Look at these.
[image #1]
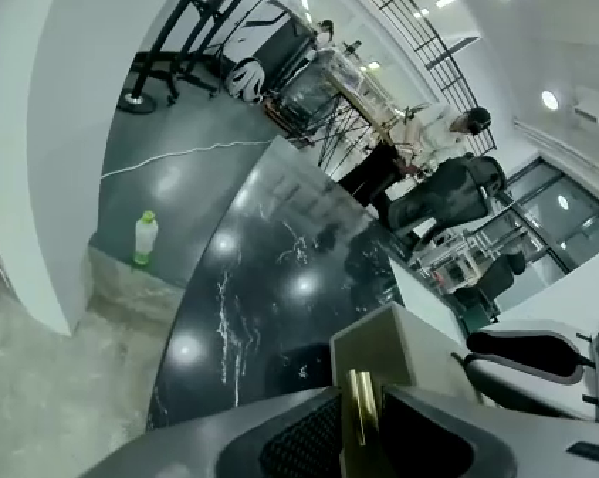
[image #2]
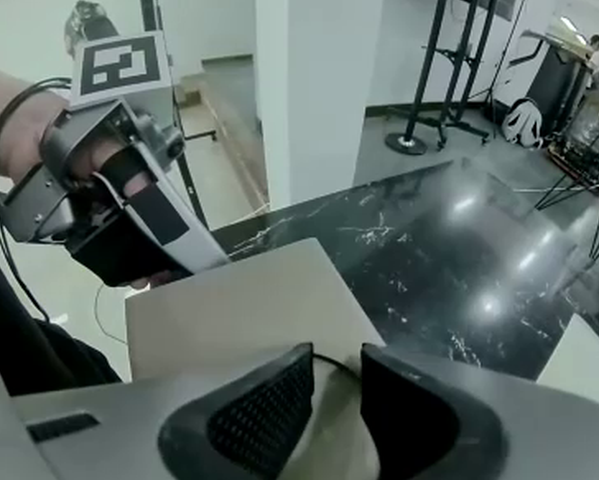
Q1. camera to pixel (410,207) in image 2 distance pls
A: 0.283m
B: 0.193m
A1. A

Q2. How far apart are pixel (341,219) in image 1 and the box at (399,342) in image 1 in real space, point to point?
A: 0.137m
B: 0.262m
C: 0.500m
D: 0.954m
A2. B

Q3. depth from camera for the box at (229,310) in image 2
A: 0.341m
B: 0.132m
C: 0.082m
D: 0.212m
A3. B

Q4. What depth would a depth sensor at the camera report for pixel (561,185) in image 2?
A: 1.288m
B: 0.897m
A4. A

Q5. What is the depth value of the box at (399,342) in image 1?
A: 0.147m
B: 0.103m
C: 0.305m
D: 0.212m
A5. B

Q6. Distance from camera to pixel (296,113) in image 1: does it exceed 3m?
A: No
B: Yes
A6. A

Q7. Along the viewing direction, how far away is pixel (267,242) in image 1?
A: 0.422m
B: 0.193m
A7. B

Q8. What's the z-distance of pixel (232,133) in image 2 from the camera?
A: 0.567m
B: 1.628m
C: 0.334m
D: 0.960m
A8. B

